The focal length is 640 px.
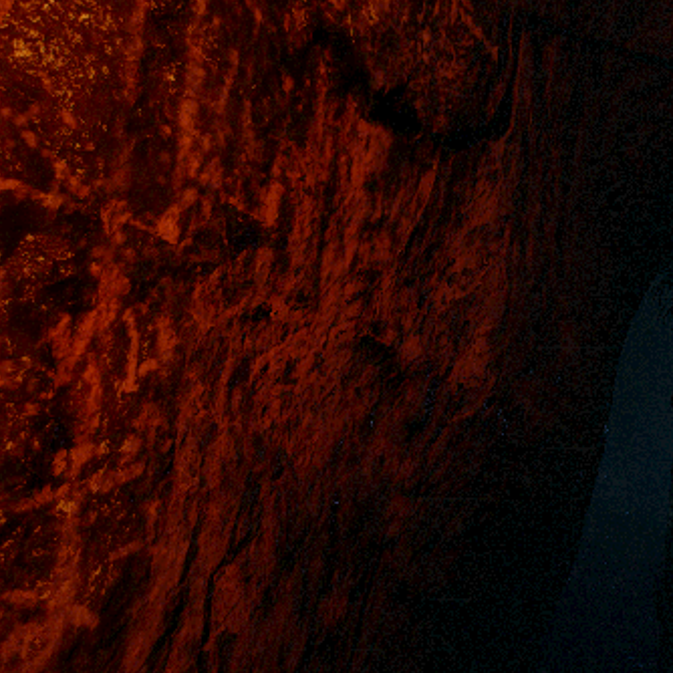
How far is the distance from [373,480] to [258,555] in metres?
0.52

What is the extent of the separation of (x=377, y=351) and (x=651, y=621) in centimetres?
534

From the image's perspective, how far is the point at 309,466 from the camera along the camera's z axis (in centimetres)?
175

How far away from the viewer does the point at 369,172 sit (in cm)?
155

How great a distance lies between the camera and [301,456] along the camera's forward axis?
171cm

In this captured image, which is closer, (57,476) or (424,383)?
(57,476)

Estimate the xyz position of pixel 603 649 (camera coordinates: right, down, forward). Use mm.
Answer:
(2109, 2382, 5339)

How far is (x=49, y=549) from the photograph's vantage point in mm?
1141

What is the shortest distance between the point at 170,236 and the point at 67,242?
186 mm

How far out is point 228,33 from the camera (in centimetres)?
121

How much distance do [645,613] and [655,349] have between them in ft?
12.4

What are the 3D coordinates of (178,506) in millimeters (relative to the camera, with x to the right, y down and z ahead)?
(-292, 308, 1340)

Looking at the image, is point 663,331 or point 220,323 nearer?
point 220,323

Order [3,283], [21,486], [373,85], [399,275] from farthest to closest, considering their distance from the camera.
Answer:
[399,275] > [373,85] > [21,486] > [3,283]

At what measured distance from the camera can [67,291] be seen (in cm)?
109

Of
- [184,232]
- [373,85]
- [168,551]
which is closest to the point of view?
[184,232]

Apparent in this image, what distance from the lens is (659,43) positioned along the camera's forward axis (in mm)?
2692

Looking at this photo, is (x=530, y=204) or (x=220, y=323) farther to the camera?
(x=530, y=204)

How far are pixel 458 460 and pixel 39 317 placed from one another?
170 cm

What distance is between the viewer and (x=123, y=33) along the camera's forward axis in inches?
43.2

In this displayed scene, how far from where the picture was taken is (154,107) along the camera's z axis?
114 centimetres

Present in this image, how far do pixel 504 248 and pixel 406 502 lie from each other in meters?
0.93

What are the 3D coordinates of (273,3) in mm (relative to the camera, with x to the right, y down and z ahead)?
(-133, -700, 1269)
